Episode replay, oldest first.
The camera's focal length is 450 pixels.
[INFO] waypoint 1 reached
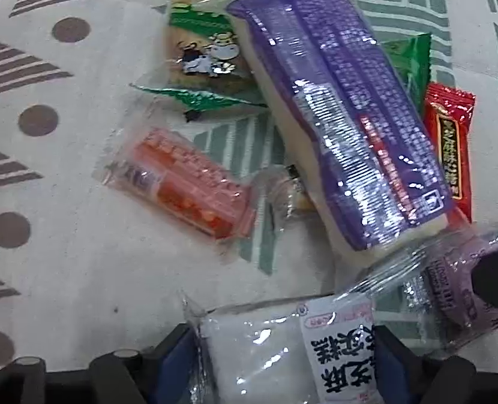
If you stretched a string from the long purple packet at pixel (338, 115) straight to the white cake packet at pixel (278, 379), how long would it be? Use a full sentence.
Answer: Measured in 3D, the distance from the long purple packet at pixel (338, 115) to the white cake packet at pixel (278, 379) is 87 millimeters.
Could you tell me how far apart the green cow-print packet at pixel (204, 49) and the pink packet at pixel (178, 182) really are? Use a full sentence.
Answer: The real-world distance between the green cow-print packet at pixel (204, 49) and the pink packet at pixel (178, 182) is approximately 59 millimeters.
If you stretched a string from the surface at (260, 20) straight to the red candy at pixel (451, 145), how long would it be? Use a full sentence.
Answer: Going straight from the surface at (260, 20) to the red candy at pixel (451, 145) covers 99 millimeters.
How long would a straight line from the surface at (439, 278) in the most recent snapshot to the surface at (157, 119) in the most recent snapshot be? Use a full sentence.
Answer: A straight line from the surface at (439, 278) in the most recent snapshot to the surface at (157, 119) in the most recent snapshot would be 132 millimeters long.
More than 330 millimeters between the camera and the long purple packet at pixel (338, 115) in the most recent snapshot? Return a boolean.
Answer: false
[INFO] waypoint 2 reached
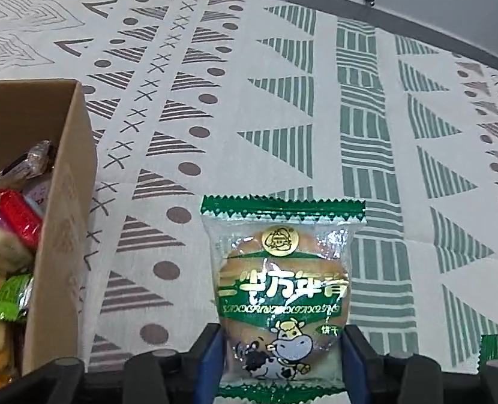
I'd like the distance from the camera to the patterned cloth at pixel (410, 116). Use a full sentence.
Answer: The patterned cloth at pixel (410, 116) lies at roughly 484 millimeters from the camera.
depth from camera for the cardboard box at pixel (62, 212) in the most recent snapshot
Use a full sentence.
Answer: The estimated depth of the cardboard box at pixel (62, 212) in the most recent snapshot from the camera is 227 millimeters.
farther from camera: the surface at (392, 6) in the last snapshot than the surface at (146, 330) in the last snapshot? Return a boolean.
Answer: true
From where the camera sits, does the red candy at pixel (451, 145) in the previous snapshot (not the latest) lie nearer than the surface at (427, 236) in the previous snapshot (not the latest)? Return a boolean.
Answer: false
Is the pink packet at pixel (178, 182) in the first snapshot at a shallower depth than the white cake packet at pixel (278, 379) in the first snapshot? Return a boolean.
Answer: false
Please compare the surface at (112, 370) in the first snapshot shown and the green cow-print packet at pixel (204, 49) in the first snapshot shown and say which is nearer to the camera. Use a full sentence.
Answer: Between the green cow-print packet at pixel (204, 49) in the first snapshot shown and the surface at (112, 370) in the first snapshot shown, the nearer to the camera turns out to be the surface at (112, 370) in the first snapshot shown.
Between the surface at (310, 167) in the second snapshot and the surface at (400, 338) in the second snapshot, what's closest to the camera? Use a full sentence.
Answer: For the surface at (310, 167) in the second snapshot versus the surface at (400, 338) in the second snapshot, closer to the camera is the surface at (400, 338) in the second snapshot.
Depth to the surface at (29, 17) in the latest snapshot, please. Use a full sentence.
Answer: The distance between the camera and the surface at (29, 17) in the latest snapshot comes out to 479 millimeters.
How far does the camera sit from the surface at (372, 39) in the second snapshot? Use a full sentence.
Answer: Relative to the camera, the surface at (372, 39) in the second snapshot sits at a depth of 574 millimeters.
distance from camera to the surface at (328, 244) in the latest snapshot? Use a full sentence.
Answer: The image puts the surface at (328, 244) in the latest snapshot at a depth of 156 millimeters.
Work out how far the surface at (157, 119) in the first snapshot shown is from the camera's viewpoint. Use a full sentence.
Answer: The distance from the camera to the surface at (157, 119) in the first snapshot shown is 183 millimeters.
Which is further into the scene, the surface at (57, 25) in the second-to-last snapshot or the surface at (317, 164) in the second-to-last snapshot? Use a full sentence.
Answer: Of the two, the surface at (57, 25) in the second-to-last snapshot and the surface at (317, 164) in the second-to-last snapshot, the farther is the surface at (57, 25) in the second-to-last snapshot.
